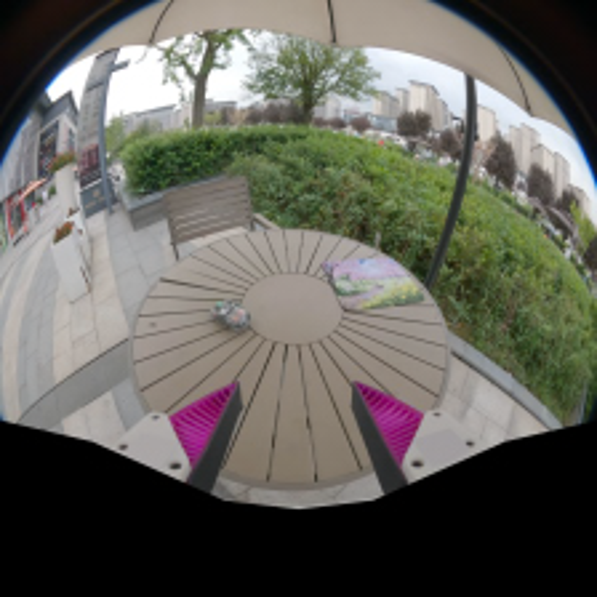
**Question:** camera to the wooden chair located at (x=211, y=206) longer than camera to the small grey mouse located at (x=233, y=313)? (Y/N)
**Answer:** Y

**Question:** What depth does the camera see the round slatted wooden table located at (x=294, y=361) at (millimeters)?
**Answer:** The depth of the round slatted wooden table located at (x=294, y=361) is 455 mm.

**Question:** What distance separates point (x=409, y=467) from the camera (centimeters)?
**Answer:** Point (x=409, y=467) appears at a camera distance of 6.0 cm.

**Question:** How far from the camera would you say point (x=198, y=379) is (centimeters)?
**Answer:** The distance from the camera to point (x=198, y=379) is 40.1 cm.

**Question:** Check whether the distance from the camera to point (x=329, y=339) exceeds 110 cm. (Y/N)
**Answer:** N

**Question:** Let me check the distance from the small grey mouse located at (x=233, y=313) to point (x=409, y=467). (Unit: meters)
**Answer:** Straight-line distance, the small grey mouse located at (x=233, y=313) to point (x=409, y=467): 0.484 m.

